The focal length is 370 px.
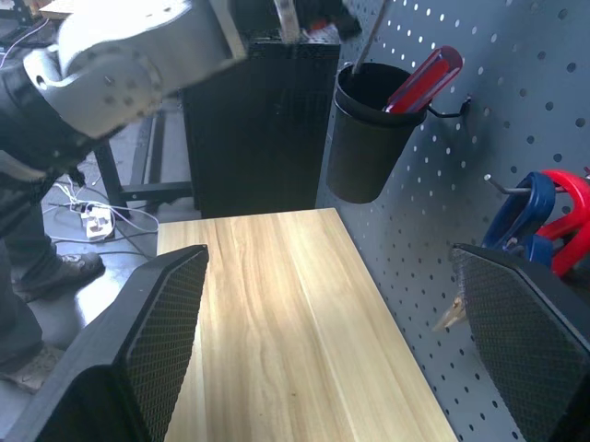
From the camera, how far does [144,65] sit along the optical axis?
199mm

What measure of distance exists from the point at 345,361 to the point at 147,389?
0.385 m

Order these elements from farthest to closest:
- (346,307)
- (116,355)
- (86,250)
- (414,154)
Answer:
(86,250), (346,307), (414,154), (116,355)

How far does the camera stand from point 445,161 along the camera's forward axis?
0.334m

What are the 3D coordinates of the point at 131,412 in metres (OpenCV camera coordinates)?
(-0.027, 0.033, 0.062)

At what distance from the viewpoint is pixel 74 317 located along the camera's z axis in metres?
1.214

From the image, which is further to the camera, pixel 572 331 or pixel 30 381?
pixel 30 381

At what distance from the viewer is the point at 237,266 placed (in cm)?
51.8

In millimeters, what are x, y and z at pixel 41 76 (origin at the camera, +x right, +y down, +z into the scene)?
(-138, -80, 201)

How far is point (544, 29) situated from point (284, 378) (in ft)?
1.241

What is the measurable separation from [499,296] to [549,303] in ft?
0.048

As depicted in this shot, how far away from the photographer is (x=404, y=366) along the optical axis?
1.355 ft

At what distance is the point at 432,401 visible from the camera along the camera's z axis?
383mm

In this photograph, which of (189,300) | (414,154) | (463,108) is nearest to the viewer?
(189,300)

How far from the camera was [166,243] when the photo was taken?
1.781ft

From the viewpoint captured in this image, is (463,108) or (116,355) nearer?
(116,355)

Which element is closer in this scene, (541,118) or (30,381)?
(541,118)

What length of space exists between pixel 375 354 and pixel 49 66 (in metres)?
0.404

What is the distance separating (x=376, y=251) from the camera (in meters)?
0.502

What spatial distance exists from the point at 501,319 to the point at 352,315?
1.303ft

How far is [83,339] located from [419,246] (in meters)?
0.373

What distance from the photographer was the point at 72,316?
3.991 ft

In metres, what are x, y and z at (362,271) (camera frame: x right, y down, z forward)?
(0.105, 0.074, 0.527)
